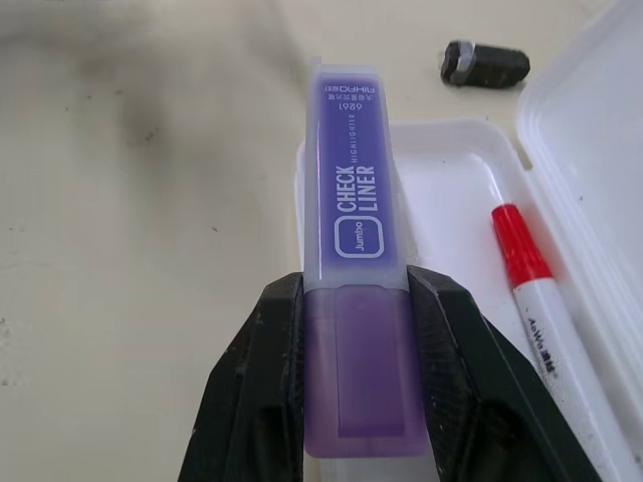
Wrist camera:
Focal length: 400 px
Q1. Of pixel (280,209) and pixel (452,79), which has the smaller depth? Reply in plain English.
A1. Pixel (280,209).

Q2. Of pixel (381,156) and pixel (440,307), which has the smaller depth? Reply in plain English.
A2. Pixel (440,307).

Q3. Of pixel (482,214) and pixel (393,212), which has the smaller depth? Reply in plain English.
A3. Pixel (393,212).

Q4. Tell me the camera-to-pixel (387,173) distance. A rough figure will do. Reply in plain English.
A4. Approximately 11 centimetres.

